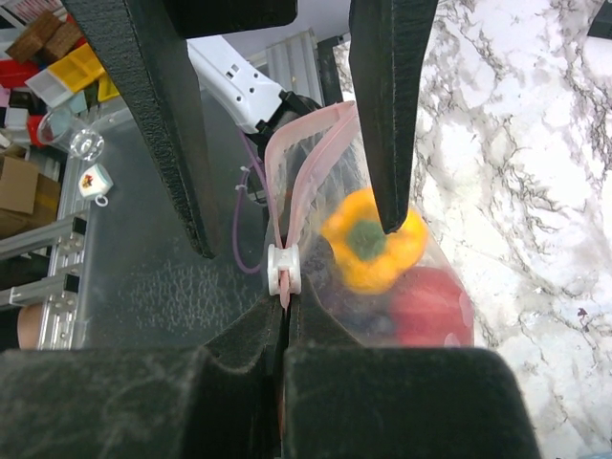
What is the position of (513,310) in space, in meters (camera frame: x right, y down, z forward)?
(0.235, 0.090, 0.426)

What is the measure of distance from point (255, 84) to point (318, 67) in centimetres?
27.3

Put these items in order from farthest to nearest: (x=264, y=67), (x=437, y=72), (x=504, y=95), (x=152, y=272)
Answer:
1. (x=264, y=67)
2. (x=152, y=272)
3. (x=437, y=72)
4. (x=504, y=95)

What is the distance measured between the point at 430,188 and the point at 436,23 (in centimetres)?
29.9

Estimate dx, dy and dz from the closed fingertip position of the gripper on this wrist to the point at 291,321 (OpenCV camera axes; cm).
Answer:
(0.1, 0.3, -5.6)

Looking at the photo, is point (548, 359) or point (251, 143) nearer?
point (548, 359)

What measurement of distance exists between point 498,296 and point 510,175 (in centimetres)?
16.0

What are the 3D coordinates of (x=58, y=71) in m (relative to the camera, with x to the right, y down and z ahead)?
(-1.308, -0.842, 1.935)

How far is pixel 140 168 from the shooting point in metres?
0.740

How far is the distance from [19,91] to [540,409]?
2559 millimetres

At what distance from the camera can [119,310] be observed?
63.6 centimetres

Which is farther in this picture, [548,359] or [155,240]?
[155,240]

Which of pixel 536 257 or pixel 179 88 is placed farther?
pixel 536 257

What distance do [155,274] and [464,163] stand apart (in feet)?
1.688

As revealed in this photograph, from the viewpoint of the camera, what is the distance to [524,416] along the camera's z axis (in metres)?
0.030

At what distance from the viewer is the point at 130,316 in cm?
62.2

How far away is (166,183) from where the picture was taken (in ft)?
0.309

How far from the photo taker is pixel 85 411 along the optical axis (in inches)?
1.18

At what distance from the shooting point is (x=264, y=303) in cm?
10.8

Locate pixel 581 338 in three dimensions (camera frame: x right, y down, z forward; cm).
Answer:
(29.1, 11.4, 39.5)

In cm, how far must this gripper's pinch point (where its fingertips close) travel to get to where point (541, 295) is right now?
38.8

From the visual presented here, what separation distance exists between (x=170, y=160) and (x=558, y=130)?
538mm

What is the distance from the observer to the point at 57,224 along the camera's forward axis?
741 millimetres

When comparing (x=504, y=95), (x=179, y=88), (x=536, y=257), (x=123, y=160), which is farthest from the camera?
(x=123, y=160)

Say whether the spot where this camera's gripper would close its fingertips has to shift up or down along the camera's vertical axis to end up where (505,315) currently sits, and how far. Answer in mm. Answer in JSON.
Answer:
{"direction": "down", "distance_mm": 76}

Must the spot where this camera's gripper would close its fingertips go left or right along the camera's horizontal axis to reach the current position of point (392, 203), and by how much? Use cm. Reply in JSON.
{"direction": "right", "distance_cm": 2.9}

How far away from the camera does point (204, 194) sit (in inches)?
4.16
